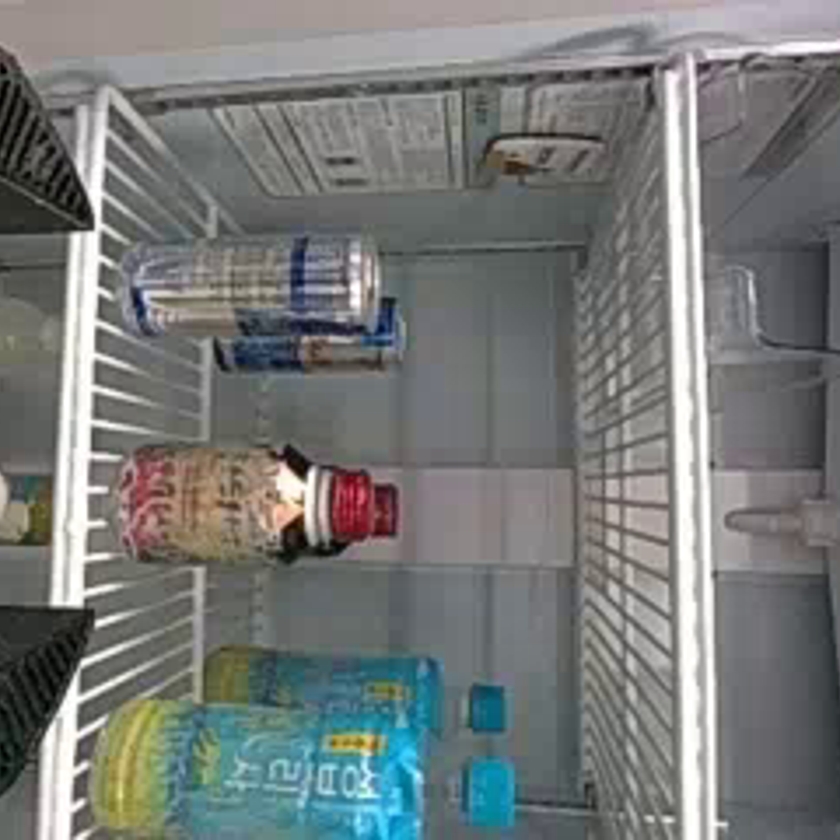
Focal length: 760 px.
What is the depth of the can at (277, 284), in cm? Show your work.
True size ≈ 13.5 cm
Endpoints: (120, 291), (379, 281)
Size in pixels = sqrt((379 - 120)^2 + (291 - 281)^2) = 259 px
Distance = focal length * true size / size in pixels = 760 * 13.5 / 259 = 39.6 cm
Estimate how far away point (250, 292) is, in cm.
38.5
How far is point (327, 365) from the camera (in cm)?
53.5
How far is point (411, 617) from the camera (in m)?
0.680
